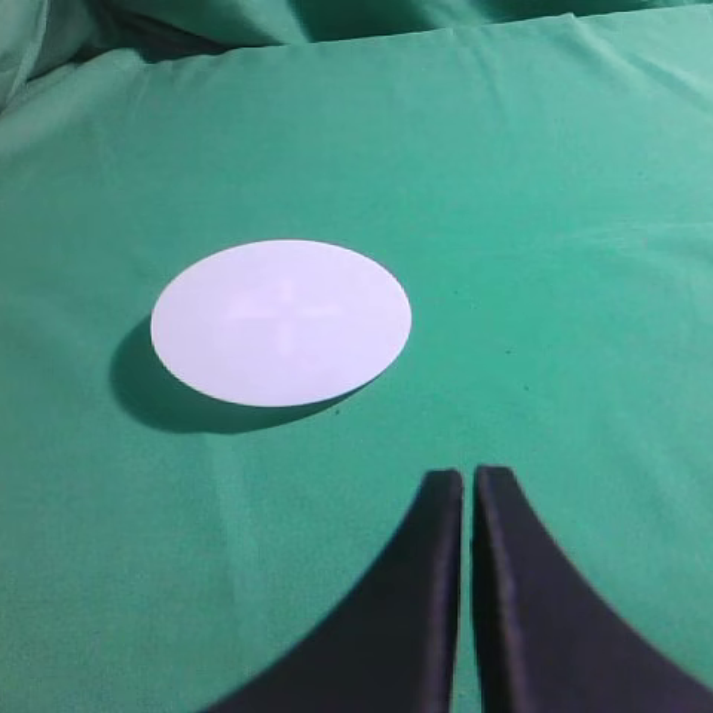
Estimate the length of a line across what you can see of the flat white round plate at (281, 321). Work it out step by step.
Physical size ≈ 11.6 cm
Opposite edges: (150, 323), (410, 323)
Size in pixels = 410 − 150 = 260 px
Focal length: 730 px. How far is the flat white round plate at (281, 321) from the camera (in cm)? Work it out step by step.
Distance = focal length × physical size / size in pixels = 730 × 11.6 / 260 = 32.6 cm
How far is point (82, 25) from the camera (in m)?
0.63
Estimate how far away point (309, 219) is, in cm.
42.4
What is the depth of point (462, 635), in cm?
10.7
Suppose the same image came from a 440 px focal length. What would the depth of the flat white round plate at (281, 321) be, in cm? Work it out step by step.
Distance = focal length × physical size / size in pixels = 440 × 11.6 / 260 = 19.6 cm
